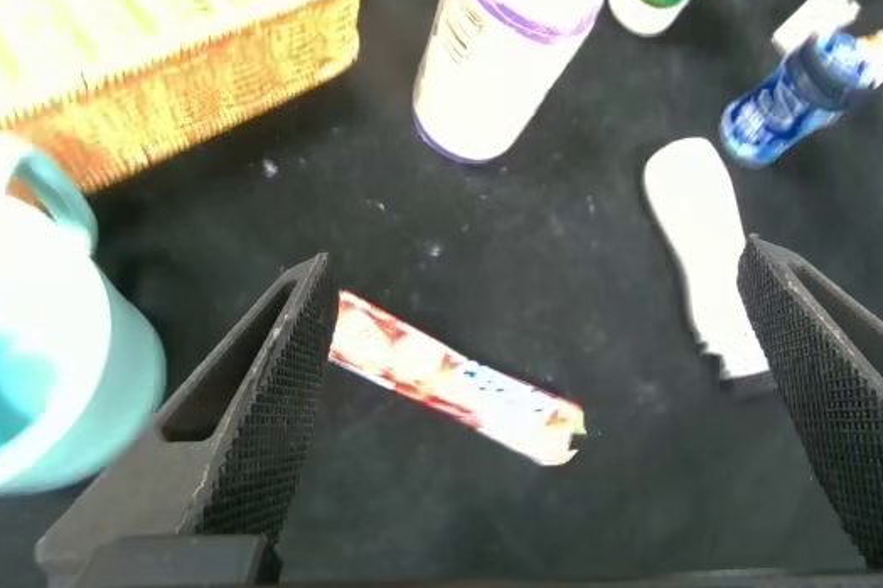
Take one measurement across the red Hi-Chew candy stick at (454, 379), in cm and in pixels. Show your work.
True size: about 2.8 cm
Edges: (439, 410), (465, 357)
Apparent size = sqrt((465 - 439)^2 + (410 - 357)^2) = 59 px
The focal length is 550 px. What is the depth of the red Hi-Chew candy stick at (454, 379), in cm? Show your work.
Distance from the camera = focal length * true size / apparent size = 550 * 2.8 / 59 = 26.1 cm
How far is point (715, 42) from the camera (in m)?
0.402
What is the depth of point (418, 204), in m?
0.287
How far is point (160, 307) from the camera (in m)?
0.234
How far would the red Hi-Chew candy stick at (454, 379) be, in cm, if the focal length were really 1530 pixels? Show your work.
Distance from the camera = focal length * true size / apparent size = 1530 * 2.8 / 59 = 72.6 cm
